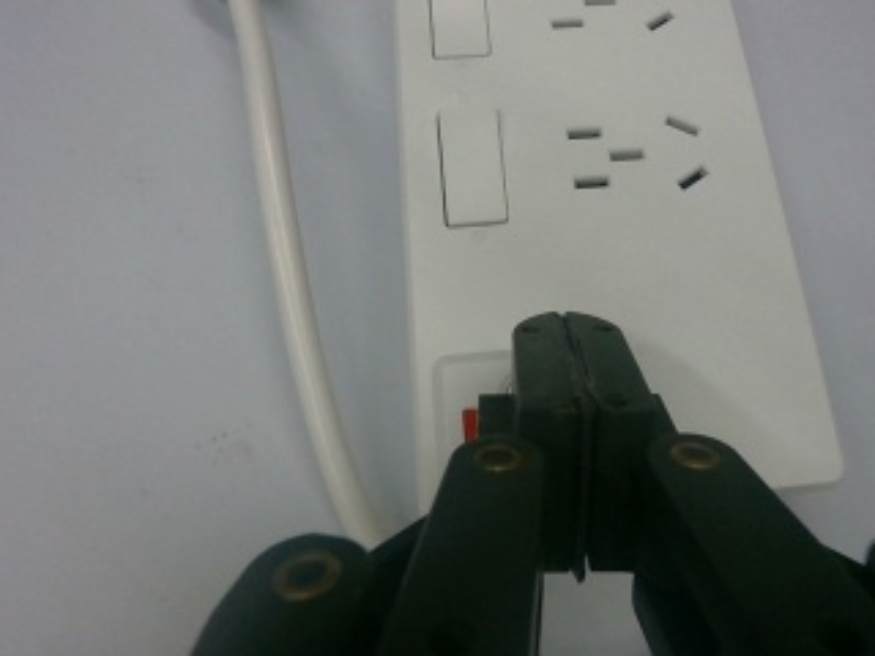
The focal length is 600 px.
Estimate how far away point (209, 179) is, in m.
0.16
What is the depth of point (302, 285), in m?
0.12
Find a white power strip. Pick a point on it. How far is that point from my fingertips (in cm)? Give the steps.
Where the fingertips would meet: at (557, 362), depth ≈ 11.2 cm
White power strip: at (594, 203), depth ≈ 13.0 cm
Ahead = object depth − fingertip depth = 13.0 − 11.2 = 1.8 cm
Right of the fingertips ≈ 1.0 cm
Down from the fingertips ≈ -3.4 cm
Total distance = √(ahead² + right² + down²) = √(1.8² + 1.0² + (-3.4)²) = 4.0 cm
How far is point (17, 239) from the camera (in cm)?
15.1
